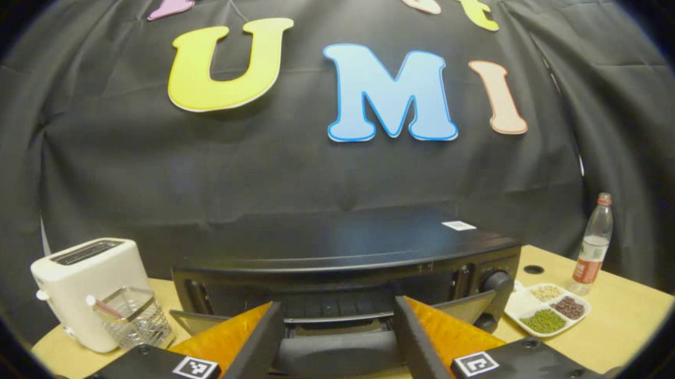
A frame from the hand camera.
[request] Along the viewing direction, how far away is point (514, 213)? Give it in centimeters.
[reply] Depth: 61.9 cm.
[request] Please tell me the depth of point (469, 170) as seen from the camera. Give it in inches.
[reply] I'd say 24.0 in.
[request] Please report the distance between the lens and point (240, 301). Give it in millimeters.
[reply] 201 mm.
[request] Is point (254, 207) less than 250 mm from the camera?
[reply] No
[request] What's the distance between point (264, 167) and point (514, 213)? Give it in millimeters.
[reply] It comes to 727 mm.
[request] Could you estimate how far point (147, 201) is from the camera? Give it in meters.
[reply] Roughly 0.480 m.
